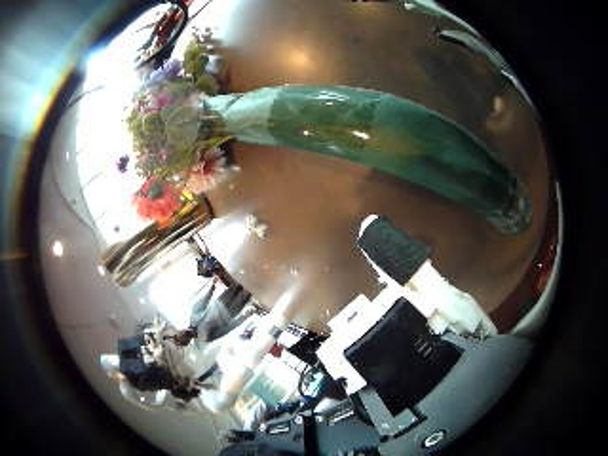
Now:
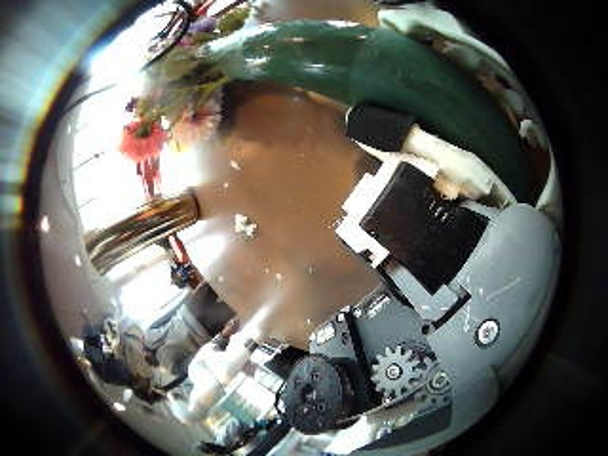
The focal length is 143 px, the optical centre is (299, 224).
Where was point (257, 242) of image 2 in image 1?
[272, 239]
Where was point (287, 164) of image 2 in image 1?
[292, 163]
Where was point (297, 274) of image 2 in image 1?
[312, 268]
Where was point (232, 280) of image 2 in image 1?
[251, 274]
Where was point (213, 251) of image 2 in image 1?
[231, 248]
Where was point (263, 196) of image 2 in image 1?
[272, 196]
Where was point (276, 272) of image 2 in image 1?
[292, 266]
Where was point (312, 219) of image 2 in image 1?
[323, 218]
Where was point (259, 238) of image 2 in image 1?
[273, 236]
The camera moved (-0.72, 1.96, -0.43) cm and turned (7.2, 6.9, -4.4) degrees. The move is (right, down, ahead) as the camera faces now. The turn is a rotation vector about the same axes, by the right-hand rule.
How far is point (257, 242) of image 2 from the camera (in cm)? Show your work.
Same point in image 1: (272, 239)
Lens distortion: small
Without the rotation = (272, 239) rotated by (-7.2, -6.9, 4.4) degrees = (251, 255)
Parallax in y = 255 - 242 = 13 px
Pixels from centre = 255 - 224 = 31 px
Depth = (focal length × move down - pixels from centre × move ahead) / parallax = (143 × 1.96 - 31 × (-0.43)) / 13 = (280.28 - (-13.33)) / 13 = 293.61 / 13 = 22.6 cm
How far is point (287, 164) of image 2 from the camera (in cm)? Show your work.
Same point in image 1: (292, 163)
Lens distortion: small
Without the rotation = (292, 163) rotated by (-7.2, -6.9, 4.4) degrees = (279, 182)
Parallax in y = 182 - 164 = 18 px
Pixels from centre = 182 - 224 = -42 px
Depth = (focal length × move down - pixels from centre × move ahead) / parallax = (143 × 1.96 - (-42) × (-0.43)) / 18 = (280.28 - 18.06) / 18 = 262.22 / 18 = 14.6 cm
